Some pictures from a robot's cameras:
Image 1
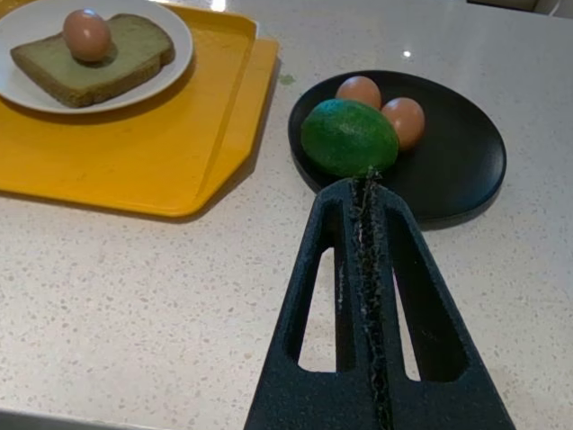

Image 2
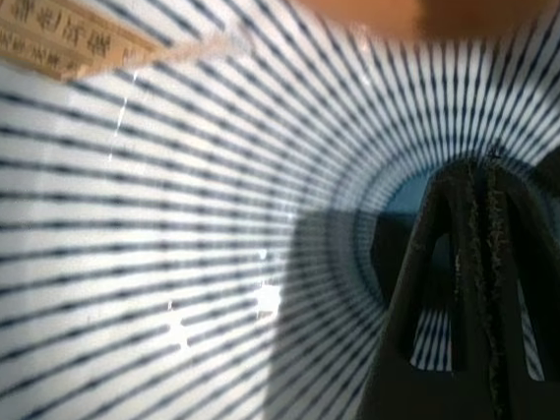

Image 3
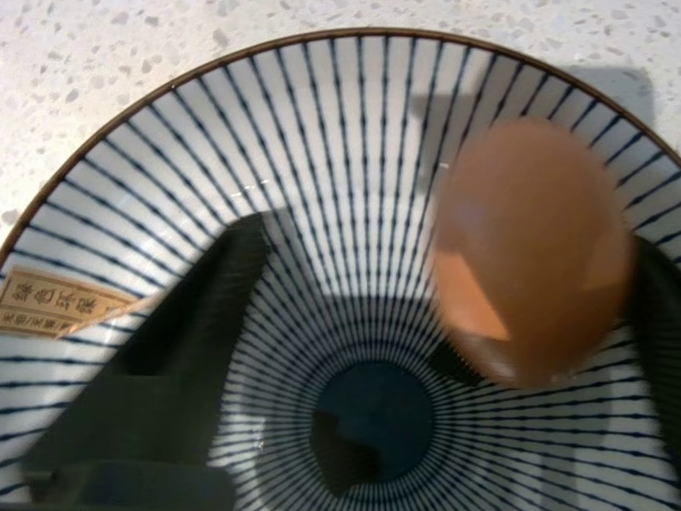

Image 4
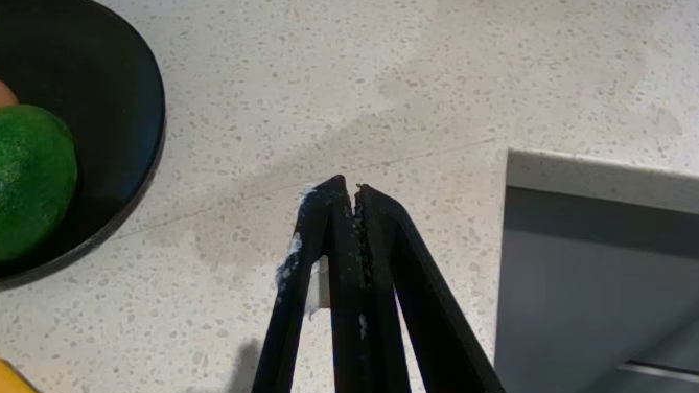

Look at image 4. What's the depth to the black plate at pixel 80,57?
41.3 centimetres
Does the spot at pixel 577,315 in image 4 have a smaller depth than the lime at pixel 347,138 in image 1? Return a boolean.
false
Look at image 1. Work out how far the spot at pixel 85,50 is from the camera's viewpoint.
54.3 centimetres
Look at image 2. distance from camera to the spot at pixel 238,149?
13.6 centimetres
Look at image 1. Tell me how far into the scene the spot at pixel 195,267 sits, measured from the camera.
44.3 centimetres
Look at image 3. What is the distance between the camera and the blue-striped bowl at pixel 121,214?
12.1 centimetres
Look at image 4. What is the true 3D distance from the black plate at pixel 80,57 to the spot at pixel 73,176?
10.9 centimetres
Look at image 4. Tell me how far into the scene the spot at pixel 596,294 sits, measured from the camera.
61.9 centimetres
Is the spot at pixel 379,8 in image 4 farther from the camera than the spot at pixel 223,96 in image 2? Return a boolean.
true
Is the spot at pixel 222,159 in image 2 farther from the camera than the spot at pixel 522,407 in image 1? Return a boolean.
false
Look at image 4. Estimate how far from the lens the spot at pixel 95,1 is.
42.1 centimetres
